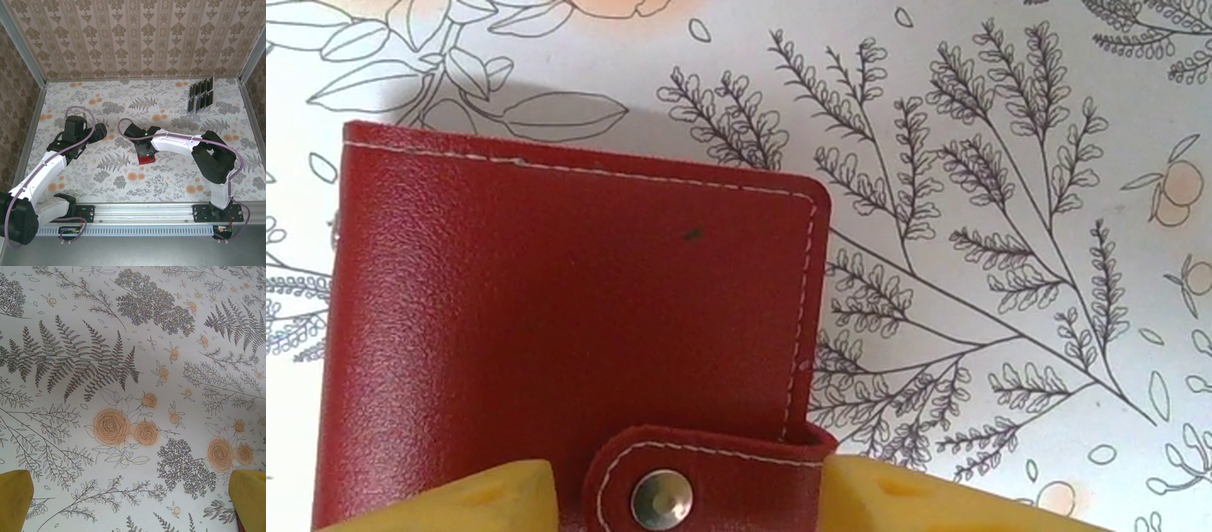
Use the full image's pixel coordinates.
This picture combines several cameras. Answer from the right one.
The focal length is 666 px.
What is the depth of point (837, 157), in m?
0.120
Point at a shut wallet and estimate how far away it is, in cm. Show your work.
Pixel: (558, 321)
Edge pixels: (323, 369), (807, 420)
Size in pixels = √((807 - 323)² + (420 - 369)²) = 487 px
True size ≈ 7.1 cm
Depth = focal length · true size / size in pixels = 666 · 7.1 / 487 = 9.7 cm
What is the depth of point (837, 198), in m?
0.121
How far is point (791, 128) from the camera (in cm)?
11.8
